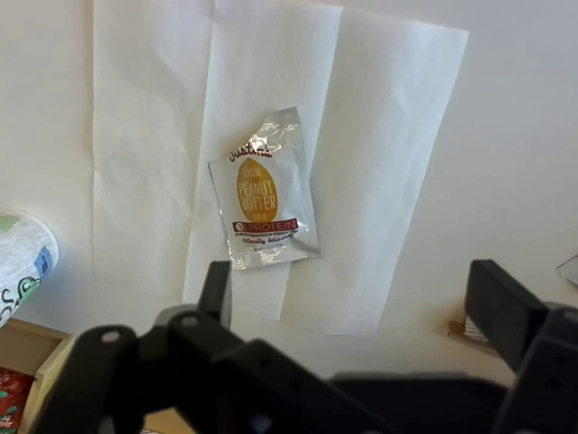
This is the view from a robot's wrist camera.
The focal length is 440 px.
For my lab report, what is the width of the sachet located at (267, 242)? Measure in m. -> 0.071 m.
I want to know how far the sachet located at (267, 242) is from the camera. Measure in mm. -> 327 mm.
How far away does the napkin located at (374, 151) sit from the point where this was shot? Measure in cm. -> 30.1 cm.
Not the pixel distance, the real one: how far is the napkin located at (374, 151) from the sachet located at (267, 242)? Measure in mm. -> 100 mm.
